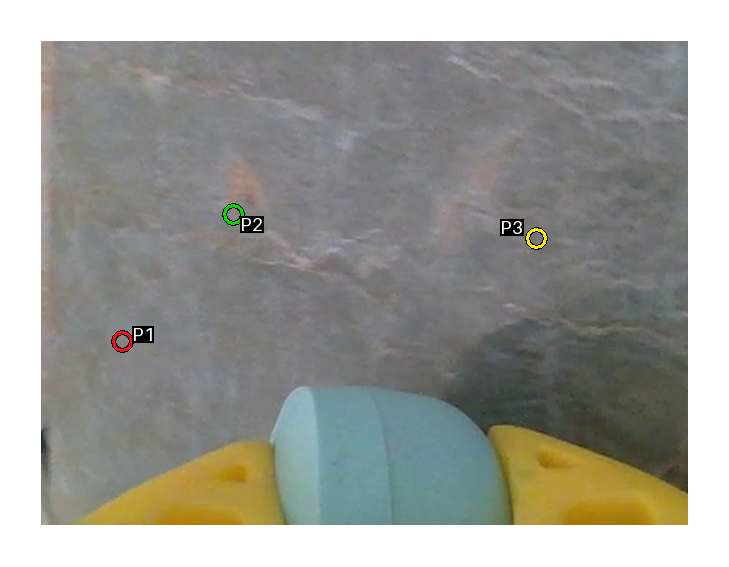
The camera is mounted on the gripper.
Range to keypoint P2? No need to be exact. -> It's about 17 cm away.
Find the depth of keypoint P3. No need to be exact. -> 10 cm from the camera.
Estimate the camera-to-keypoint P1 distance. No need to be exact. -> 26 cm.
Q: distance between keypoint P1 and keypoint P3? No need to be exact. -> Straight line: 20 cm.
